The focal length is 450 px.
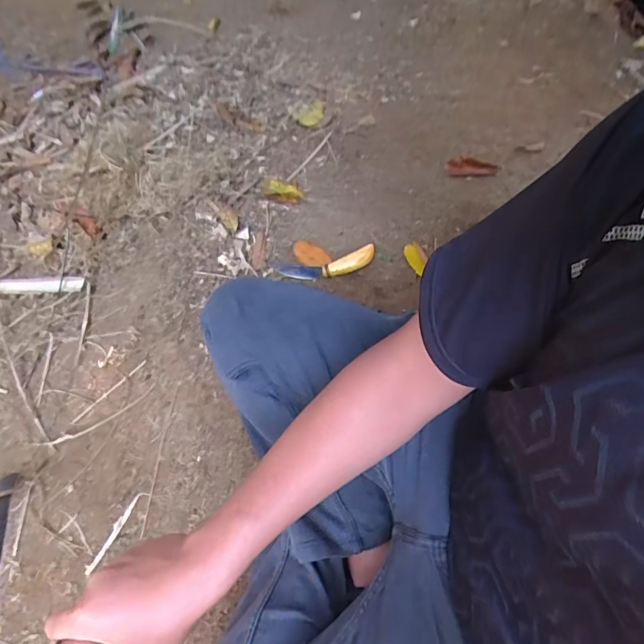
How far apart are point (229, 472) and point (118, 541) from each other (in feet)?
0.654

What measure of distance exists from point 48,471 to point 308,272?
57.8 centimetres

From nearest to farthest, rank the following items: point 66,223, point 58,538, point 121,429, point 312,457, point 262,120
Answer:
1. point 312,457
2. point 58,538
3. point 121,429
4. point 66,223
5. point 262,120

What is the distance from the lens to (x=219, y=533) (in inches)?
14.00

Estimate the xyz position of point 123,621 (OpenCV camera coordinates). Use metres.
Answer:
(-0.149, 0.226, 0.339)

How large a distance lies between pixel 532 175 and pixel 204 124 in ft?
2.681

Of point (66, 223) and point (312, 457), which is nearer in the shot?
point (312, 457)

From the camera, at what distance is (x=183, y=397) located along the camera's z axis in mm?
810

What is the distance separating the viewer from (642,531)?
0.190 meters

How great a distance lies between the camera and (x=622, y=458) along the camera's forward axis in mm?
201

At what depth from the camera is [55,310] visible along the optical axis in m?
0.867

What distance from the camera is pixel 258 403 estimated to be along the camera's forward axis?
56.6 centimetres

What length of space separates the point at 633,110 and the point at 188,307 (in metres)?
0.790

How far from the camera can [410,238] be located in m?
0.979

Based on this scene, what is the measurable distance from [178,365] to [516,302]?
2.236ft

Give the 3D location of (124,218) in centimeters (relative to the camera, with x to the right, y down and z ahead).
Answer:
(-40.5, -21.3, 92.6)

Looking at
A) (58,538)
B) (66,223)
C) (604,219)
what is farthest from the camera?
(66,223)

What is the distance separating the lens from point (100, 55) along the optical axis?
4.015 feet

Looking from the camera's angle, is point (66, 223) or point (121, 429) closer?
point (121, 429)

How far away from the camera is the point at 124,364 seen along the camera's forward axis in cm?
82.6

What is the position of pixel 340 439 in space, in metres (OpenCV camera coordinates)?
(0.015, 0.096, 0.370)

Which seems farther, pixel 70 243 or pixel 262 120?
pixel 262 120

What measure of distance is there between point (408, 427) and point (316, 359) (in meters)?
0.177
